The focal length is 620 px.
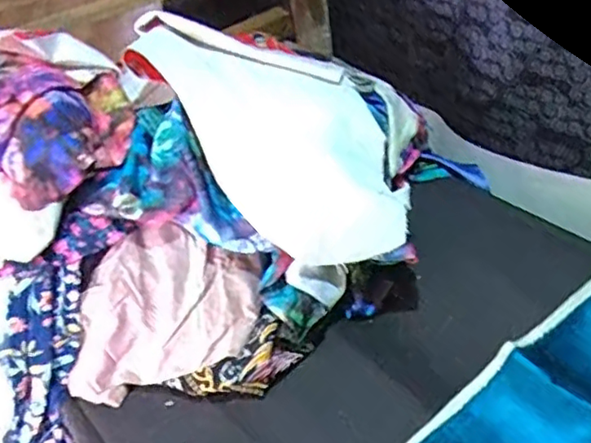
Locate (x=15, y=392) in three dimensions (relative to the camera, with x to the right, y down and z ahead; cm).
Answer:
(-23.8, 14.6, 52.2)

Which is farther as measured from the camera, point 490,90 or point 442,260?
point 490,90

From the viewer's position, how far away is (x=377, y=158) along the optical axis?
1.915 ft

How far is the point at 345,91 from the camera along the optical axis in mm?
614

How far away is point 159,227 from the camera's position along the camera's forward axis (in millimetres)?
536

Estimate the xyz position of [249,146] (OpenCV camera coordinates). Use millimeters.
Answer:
(-46, -75, 620)

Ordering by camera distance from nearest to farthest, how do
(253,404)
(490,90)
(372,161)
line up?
(253,404) → (372,161) → (490,90)

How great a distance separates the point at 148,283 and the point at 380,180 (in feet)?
0.748

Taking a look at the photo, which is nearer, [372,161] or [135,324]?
[135,324]

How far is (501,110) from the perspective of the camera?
0.781 meters

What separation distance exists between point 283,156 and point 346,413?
251mm

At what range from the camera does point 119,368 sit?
523 millimetres

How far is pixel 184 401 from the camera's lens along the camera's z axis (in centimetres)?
50.8

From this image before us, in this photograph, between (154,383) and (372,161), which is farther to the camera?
(372,161)

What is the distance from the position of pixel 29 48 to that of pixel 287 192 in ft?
0.892

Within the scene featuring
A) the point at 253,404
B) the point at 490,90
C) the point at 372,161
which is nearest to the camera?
the point at 253,404

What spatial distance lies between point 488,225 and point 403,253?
0.159 meters

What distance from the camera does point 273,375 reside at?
50.4cm

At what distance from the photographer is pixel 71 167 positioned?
0.500 metres

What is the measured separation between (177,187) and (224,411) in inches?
7.52

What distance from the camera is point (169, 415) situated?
50.0 centimetres

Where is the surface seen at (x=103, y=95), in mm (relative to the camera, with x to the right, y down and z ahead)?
(-182, -120, 586)

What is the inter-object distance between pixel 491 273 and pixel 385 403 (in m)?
0.186
